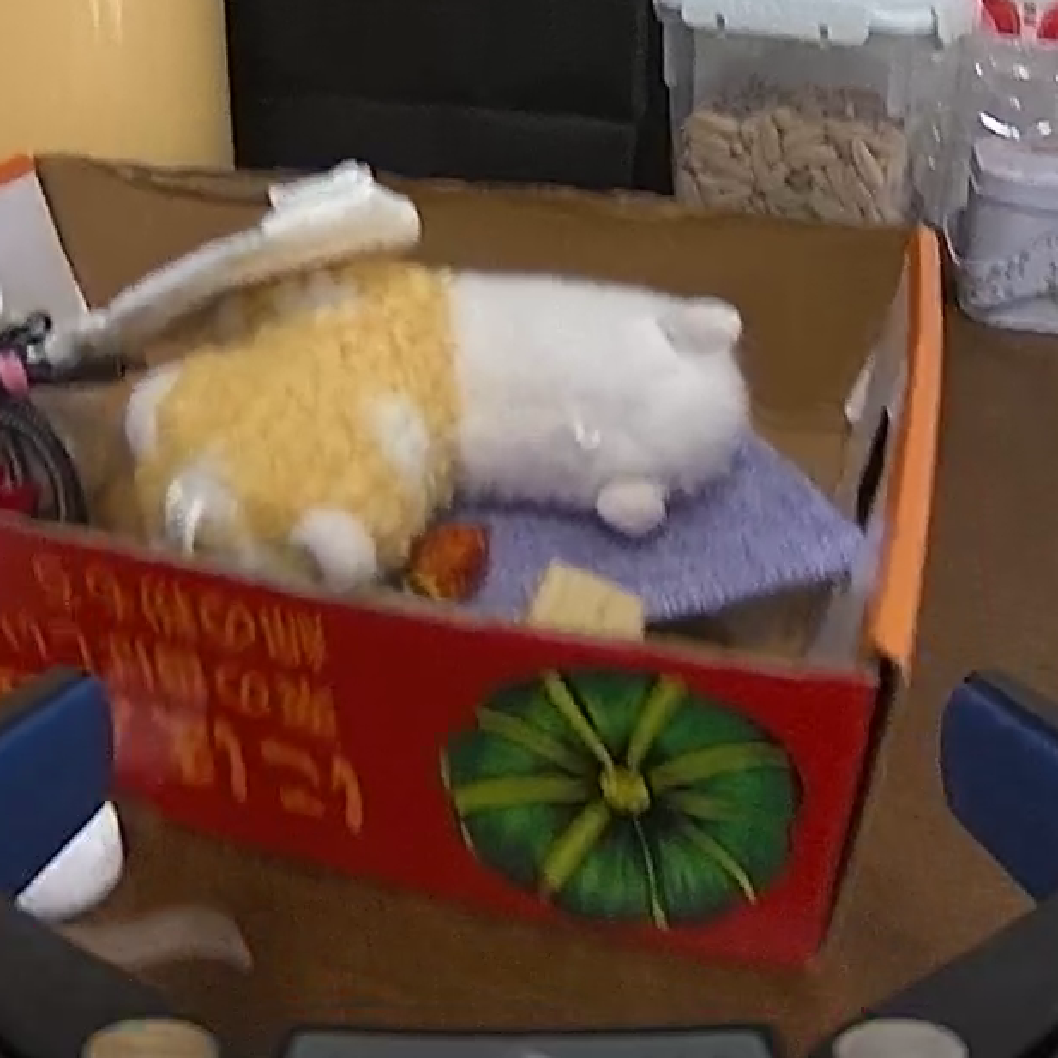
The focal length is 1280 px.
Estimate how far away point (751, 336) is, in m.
0.399
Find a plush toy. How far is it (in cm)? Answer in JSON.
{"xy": [362, 398], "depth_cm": 24.1}
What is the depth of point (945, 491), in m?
0.371
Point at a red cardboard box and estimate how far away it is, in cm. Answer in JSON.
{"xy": [306, 724], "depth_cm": 21.1}
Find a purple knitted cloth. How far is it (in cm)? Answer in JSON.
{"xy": [753, 537], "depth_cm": 27.9}
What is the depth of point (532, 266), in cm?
41.2
